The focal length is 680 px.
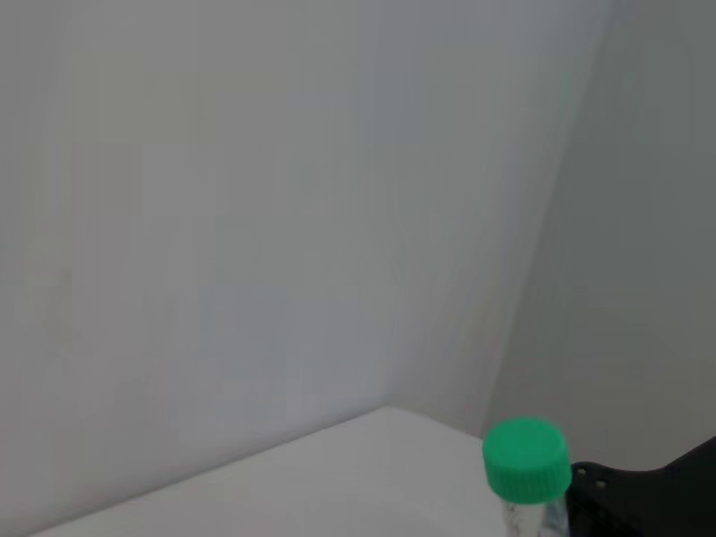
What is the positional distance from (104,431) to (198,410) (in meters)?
0.09

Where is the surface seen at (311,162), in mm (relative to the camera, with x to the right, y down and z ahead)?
(-32, -88, 553)

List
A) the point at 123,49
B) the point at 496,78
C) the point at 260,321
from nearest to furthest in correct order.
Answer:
the point at 123,49
the point at 260,321
the point at 496,78

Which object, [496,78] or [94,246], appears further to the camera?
[496,78]

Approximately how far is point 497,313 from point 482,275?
110mm

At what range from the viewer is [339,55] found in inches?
21.30

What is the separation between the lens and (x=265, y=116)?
1.625 ft

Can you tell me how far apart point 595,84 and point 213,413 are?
0.76m

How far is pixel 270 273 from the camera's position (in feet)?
1.81

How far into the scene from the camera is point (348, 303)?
0.67 metres

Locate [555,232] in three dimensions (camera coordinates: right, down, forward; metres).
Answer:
(0.311, -0.060, 1.040)

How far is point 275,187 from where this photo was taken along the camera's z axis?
0.53m

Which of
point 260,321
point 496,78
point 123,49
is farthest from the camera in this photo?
point 496,78

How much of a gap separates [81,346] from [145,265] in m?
0.06

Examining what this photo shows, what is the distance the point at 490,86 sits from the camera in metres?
0.77

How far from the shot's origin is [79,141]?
0.38 m

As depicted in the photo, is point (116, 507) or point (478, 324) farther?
point (478, 324)

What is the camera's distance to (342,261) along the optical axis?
63.7cm

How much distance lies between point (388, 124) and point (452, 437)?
35.6cm

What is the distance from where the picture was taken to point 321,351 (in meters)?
0.65

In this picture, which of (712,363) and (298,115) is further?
(712,363)

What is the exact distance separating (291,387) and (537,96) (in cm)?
51.7

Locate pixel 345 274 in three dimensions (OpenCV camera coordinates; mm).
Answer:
(-5, 3, 645)
